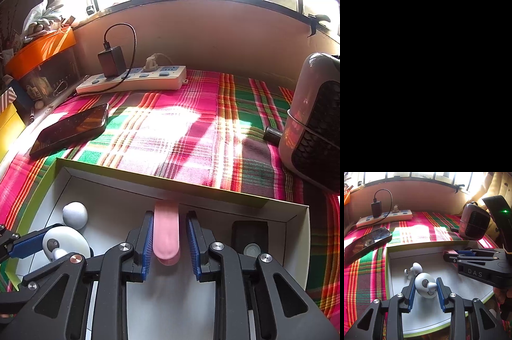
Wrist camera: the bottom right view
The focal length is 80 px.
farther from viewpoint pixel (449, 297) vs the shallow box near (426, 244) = shallow box near (426, 244)
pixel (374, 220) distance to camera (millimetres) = 247
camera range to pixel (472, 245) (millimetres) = 215
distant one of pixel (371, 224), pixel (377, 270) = pixel (371, 224)
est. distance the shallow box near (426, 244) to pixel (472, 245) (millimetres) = 149
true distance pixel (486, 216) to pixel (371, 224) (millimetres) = 435
